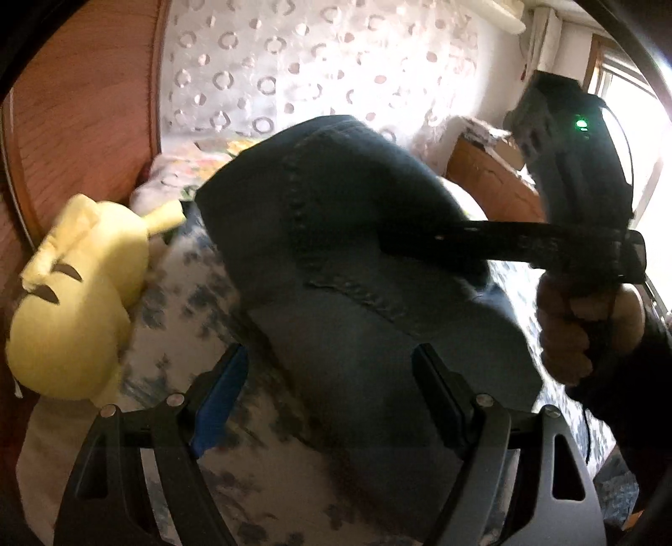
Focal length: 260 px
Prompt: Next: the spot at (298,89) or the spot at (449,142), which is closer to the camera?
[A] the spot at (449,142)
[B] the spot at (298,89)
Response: B

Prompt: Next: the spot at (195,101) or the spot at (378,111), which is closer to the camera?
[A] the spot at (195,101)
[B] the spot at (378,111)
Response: A

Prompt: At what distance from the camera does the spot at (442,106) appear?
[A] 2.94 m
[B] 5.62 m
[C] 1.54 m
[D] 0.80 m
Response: C

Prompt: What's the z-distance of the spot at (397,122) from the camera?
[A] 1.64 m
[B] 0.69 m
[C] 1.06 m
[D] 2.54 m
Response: A

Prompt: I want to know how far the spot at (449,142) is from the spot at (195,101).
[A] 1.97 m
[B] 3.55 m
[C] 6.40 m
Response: A

